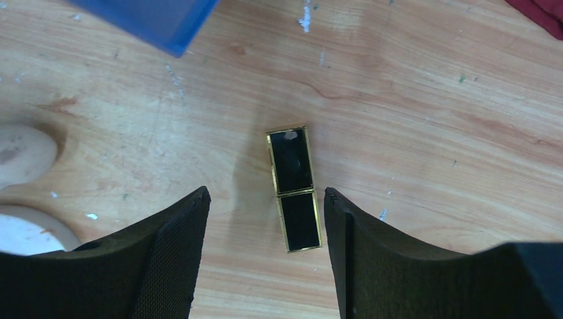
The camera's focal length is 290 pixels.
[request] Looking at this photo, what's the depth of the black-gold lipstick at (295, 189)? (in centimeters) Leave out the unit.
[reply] 16.4
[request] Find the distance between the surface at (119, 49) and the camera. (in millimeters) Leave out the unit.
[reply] 166
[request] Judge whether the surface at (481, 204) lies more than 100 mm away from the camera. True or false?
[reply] True.
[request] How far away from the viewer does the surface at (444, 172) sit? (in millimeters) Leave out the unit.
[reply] 191
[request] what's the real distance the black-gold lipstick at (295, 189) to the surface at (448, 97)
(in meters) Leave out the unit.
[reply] 0.116
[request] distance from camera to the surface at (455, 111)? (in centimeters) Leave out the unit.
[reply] 18.4
